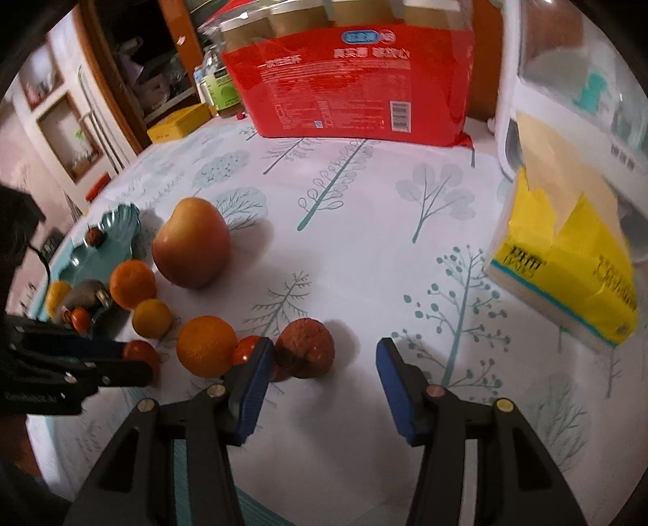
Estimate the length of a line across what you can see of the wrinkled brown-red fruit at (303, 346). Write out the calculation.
Actual span ~ 3.1 cm
Edge pixels: (301, 319), (306, 378)
Span in pixels = sqrt((306 - 301)**2 + (378 - 319)**2) = 59 px
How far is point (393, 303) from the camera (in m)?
0.152
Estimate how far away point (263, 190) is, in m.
0.238
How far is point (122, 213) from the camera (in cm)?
25.6
